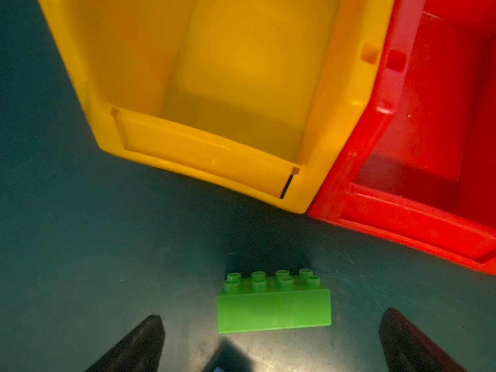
Q1. Is the claim 'the red bin at [454, 175] is not on the right side of the photo' correct?
A: no
B: yes
A1. A

Q2. Which vertical rule-of-thirds line is the red bin at [454, 175] nearer to: right or left?
A: right
B: left
A2. A

